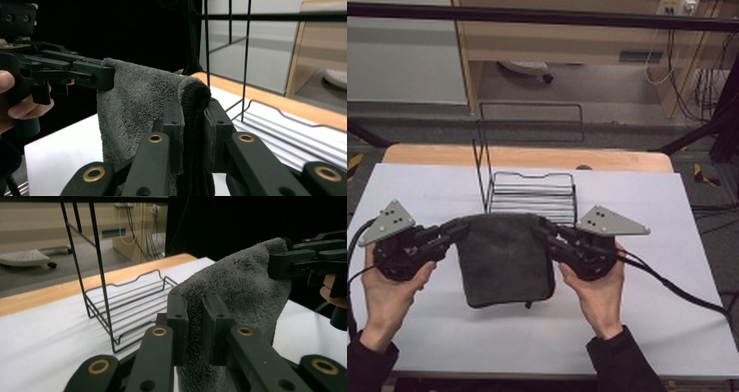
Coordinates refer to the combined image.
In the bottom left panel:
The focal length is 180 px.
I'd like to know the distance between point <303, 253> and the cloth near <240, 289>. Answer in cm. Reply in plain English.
The distance is about 7.4 centimeters.
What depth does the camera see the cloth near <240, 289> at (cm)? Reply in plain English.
I'd say 14.0 centimeters.
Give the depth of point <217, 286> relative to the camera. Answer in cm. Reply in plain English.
11.7 centimeters.
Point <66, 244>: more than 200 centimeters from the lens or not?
no
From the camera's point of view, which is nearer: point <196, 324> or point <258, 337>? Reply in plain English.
That would be point <258, 337>.
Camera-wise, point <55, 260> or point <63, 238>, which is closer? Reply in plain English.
Point <63, 238> is in front.
